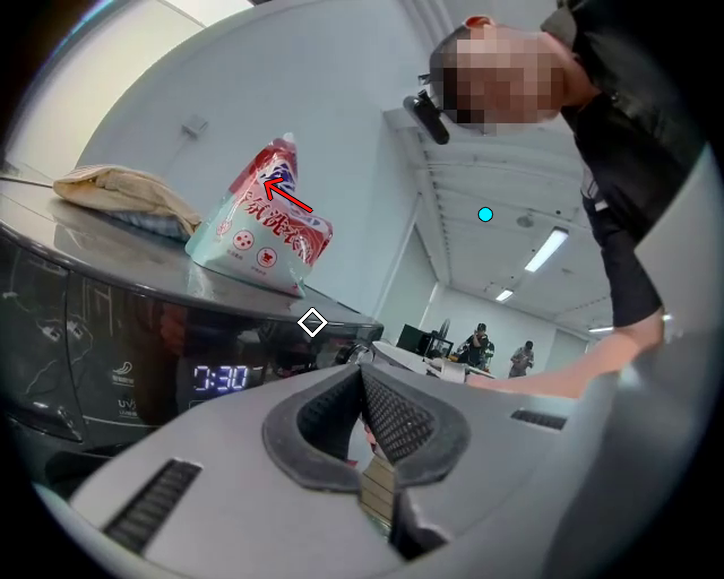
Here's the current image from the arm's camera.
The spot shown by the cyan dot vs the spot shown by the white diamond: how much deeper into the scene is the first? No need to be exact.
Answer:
190 cm
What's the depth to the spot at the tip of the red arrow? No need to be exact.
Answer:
19 cm
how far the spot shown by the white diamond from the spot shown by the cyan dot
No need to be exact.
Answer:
286 cm
